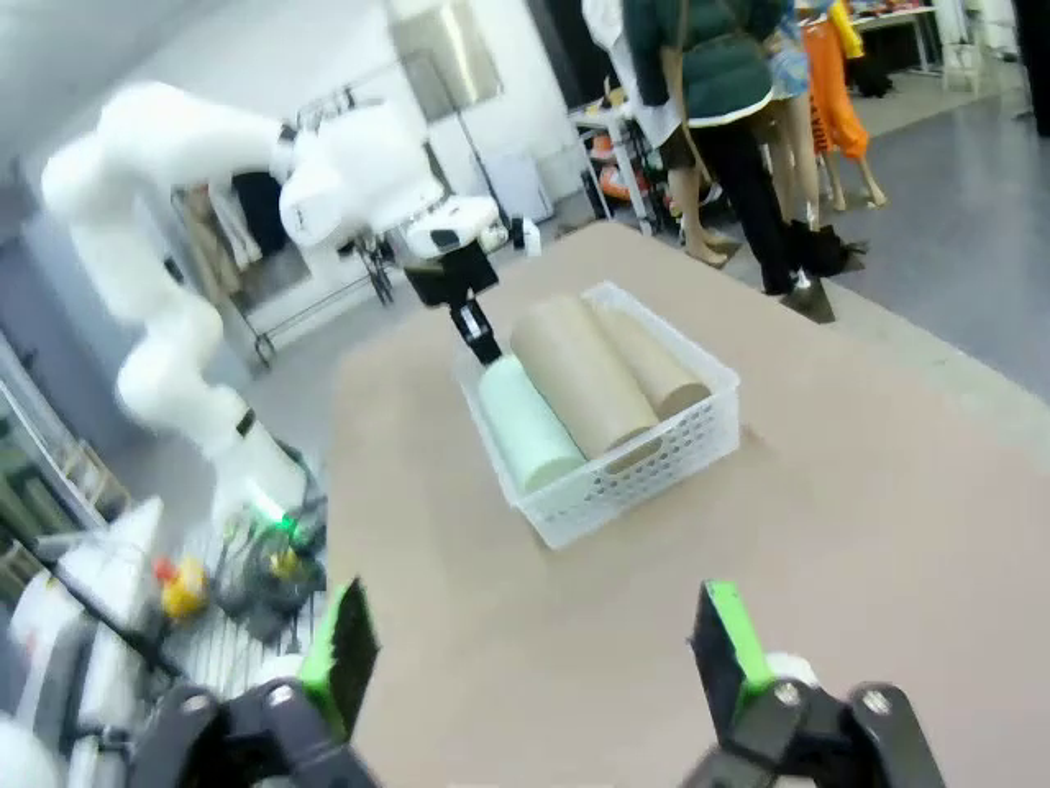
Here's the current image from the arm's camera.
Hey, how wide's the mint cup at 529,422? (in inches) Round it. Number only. 2
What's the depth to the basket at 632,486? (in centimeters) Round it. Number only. 49
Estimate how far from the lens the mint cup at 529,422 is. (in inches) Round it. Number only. 20
